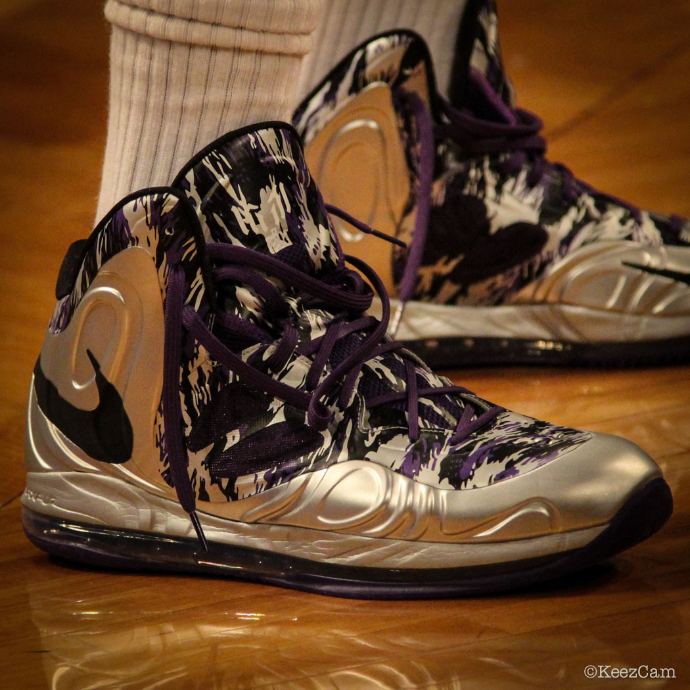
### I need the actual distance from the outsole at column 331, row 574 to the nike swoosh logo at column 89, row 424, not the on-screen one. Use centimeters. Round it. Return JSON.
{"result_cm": 15}

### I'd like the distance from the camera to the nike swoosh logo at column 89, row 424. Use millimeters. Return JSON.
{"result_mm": 717}

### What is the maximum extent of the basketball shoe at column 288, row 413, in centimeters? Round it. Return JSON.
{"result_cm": 30}

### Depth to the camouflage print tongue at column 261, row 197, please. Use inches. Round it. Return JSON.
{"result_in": 28}

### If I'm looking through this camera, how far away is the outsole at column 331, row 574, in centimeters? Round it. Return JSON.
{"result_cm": 69}

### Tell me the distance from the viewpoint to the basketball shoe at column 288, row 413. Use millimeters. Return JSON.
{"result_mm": 693}

